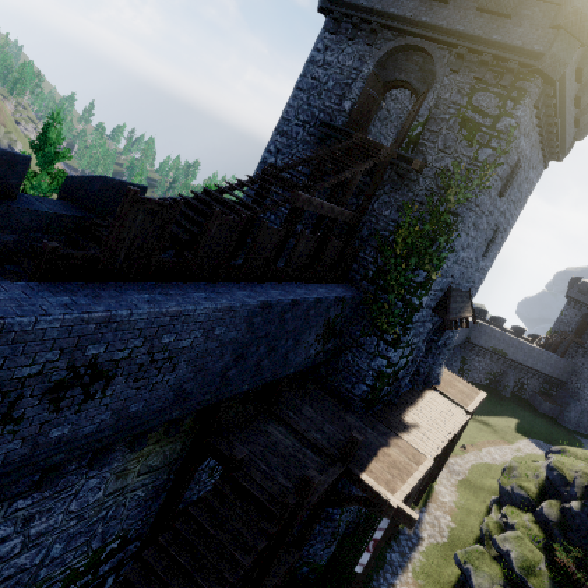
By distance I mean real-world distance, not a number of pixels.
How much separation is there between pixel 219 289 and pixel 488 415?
42.8 metres

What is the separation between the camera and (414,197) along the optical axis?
53.7ft

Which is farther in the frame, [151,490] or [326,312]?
[326,312]

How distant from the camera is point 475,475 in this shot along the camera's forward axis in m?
29.7

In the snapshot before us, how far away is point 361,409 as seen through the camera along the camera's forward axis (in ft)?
57.5

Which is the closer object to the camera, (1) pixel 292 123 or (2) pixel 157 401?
(2) pixel 157 401

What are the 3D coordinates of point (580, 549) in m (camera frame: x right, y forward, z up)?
(12.23, 18.80, -10.77)

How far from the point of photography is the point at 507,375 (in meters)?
52.6

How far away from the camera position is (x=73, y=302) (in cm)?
698

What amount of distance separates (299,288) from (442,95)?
369 inches

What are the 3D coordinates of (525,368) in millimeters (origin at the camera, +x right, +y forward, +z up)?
(28566, 52857, -8950)

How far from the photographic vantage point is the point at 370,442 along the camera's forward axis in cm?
1562

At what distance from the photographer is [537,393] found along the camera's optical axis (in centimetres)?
5409

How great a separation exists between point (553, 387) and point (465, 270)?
45.9 m

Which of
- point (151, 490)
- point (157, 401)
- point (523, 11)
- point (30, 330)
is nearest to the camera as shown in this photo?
point (30, 330)

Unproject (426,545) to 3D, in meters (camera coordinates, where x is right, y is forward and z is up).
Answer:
(6.43, 21.85, -11.78)

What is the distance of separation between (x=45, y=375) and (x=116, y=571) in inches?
362

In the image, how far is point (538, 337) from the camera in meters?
54.5

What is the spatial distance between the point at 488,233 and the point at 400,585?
49.5ft

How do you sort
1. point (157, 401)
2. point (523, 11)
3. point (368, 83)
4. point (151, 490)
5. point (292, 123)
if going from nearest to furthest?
point (157, 401) < point (151, 490) < point (523, 11) < point (368, 83) < point (292, 123)

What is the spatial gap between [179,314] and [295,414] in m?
7.79

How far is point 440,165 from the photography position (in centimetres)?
1570

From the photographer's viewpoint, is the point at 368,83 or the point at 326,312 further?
the point at 368,83
